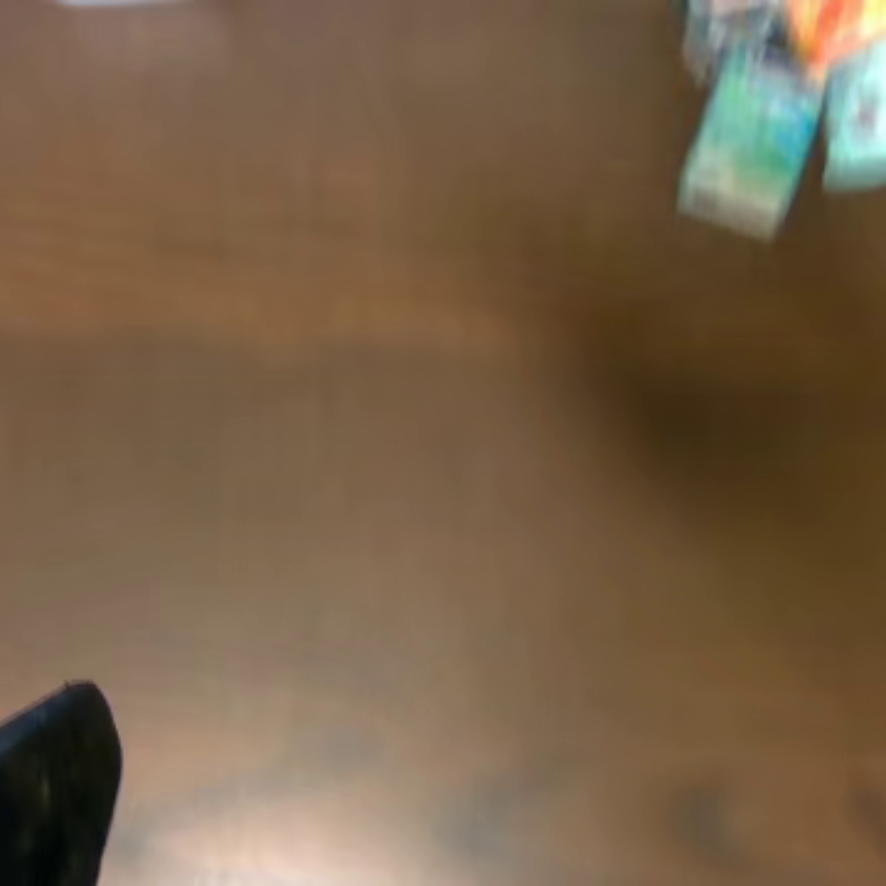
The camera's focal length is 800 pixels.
- Shift the hand to face the teal packet at 764,109: how much over and up or down? Use a full sentence.
- The alignment correction needed for the teal packet at 764,109 in the gripper's frame is 0.126 m right and 0.057 m up.
- how far forward along the tool axis is the teal packet at 764,109 relative to the finger tips
Use a full sentence.
- Only counting the approach direction, the teal packet at 764,109 is forward of the fingertip plane by 0.353 m.
